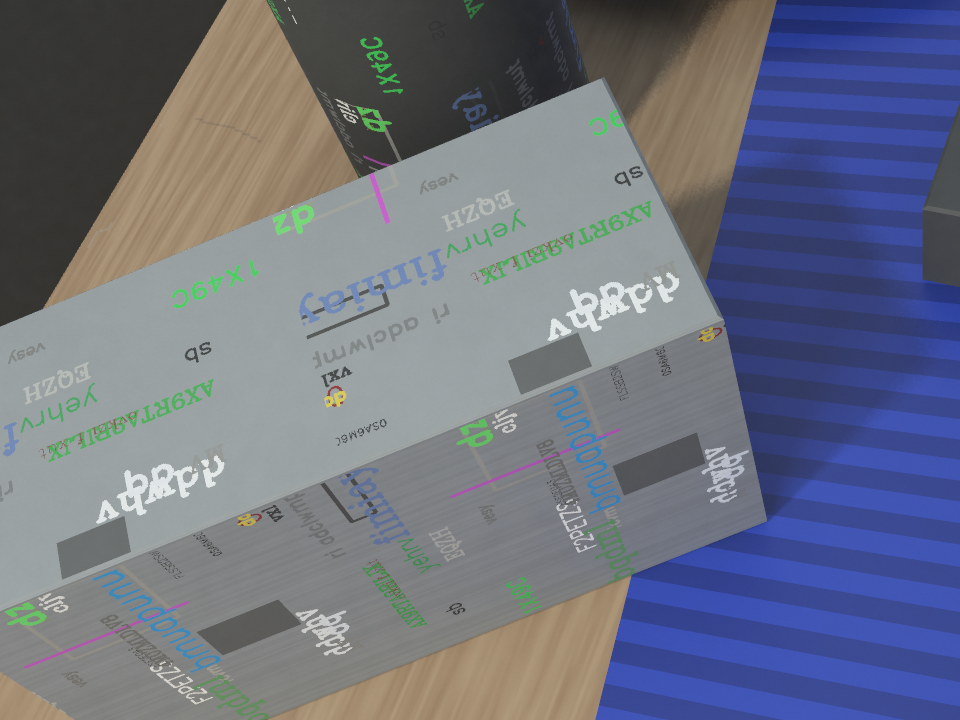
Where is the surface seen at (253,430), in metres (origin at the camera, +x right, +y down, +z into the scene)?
(-0.043, 0.013, 0.284)

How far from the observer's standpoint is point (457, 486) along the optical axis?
0.29m

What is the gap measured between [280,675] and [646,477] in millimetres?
95

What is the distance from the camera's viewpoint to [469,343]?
0.926ft

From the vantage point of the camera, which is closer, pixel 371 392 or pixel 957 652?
pixel 371 392

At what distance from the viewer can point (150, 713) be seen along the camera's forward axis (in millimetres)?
331

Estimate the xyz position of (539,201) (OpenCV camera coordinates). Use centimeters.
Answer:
(1.2, -3.1, 29.5)

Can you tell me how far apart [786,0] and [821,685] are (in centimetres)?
20.1

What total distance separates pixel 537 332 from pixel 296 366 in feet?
0.16

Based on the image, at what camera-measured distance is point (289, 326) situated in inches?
11.62

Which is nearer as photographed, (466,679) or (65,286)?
(466,679)

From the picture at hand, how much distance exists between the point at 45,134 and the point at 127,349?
1.320ft

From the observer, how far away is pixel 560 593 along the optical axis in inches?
13.52

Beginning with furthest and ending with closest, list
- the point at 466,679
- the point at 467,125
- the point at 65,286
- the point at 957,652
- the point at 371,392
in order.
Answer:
the point at 65,286 → the point at 467,125 → the point at 466,679 → the point at 957,652 → the point at 371,392

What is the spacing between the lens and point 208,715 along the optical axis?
34.1cm

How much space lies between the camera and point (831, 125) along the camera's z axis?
0.40m

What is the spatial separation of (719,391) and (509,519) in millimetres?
51

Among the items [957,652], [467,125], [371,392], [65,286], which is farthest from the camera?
[65,286]

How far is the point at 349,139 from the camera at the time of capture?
1.273ft

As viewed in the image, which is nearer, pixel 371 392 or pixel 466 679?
pixel 371 392

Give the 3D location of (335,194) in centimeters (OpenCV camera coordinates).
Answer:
(-3.0, -3.4, 31.0)

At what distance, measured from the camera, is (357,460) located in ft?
0.90

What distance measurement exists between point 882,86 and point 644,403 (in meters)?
0.16
